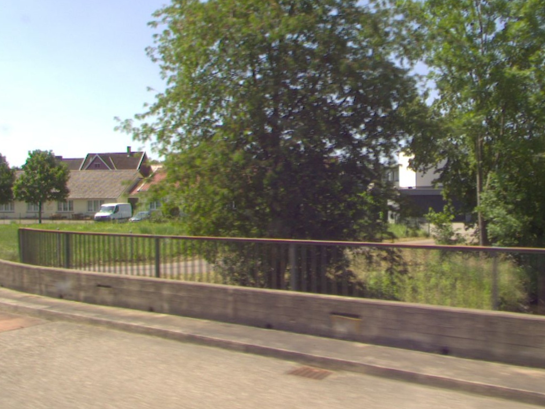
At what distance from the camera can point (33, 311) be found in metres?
7.84

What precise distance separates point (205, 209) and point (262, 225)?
4.12ft

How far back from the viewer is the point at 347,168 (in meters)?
10.9

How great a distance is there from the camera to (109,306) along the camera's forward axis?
7586 millimetres

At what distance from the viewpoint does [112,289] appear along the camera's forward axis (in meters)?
7.64

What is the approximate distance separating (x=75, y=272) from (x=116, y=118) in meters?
3.76

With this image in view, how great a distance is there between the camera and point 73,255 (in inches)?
400

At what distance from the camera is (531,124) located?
22376 millimetres

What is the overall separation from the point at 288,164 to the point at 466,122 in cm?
1105

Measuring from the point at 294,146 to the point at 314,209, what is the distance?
1.23 meters

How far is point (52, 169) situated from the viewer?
6224 cm

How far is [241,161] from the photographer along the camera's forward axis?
391 inches

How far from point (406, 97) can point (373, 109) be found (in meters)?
0.92

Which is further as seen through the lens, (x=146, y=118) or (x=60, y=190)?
(x=60, y=190)

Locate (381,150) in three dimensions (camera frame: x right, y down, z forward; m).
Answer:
(2.83, -1.35, 13.44)

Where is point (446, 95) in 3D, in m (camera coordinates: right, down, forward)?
(8.56, -5.12, 25.09)

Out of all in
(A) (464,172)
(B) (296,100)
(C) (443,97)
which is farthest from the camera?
(A) (464,172)

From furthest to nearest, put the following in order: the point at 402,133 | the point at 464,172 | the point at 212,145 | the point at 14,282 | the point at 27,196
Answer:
the point at 27,196 > the point at 464,172 > the point at 212,145 > the point at 402,133 > the point at 14,282

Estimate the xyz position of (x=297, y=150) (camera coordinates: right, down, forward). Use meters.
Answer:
(0.54, -1.04, 10.62)

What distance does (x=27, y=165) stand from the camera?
6255cm

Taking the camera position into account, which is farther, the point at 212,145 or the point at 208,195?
the point at 212,145

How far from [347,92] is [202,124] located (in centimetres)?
329

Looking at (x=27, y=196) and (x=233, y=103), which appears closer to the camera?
(x=233, y=103)
